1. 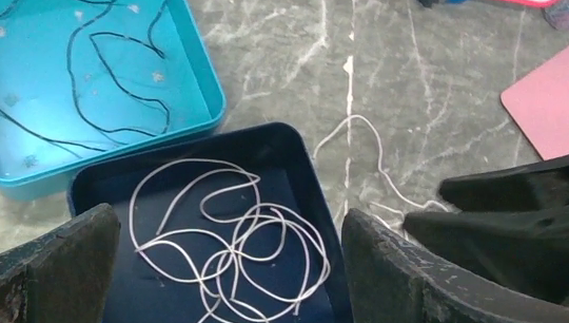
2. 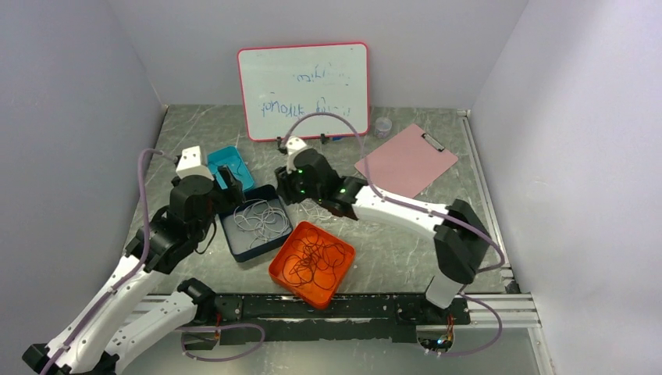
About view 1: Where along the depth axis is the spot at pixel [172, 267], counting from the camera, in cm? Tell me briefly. Roughly 36.3 cm from the viewpoint.
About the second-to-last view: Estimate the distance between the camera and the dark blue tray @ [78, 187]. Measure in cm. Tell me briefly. Estimated at 32.3 cm.
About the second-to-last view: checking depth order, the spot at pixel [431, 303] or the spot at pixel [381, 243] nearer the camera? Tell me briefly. The spot at pixel [431, 303] is closer.
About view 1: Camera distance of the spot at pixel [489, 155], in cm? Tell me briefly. 50.8 cm or so.
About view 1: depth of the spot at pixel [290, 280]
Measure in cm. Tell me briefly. 39.3 cm.
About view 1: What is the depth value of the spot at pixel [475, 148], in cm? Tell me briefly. Estimated at 50.5 cm.
